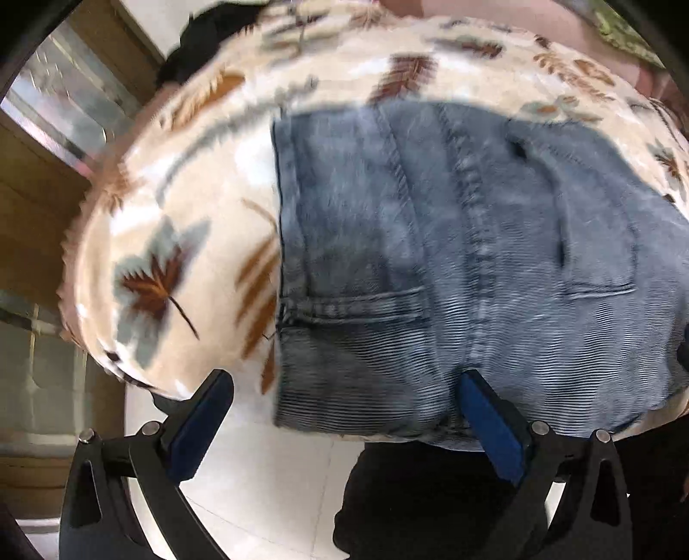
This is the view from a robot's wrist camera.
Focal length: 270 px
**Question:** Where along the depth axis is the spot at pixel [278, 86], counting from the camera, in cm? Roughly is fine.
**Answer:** 23 centimetres.

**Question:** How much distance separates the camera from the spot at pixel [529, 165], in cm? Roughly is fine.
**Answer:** 11 centimetres.

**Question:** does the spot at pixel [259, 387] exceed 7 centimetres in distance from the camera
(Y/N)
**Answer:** Y.

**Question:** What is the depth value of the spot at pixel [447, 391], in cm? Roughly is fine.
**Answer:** 10 centimetres.

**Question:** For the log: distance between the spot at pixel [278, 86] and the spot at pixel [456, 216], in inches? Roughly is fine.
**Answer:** 11 inches.

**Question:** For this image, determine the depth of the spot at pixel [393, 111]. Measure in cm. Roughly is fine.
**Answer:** 12 centimetres.

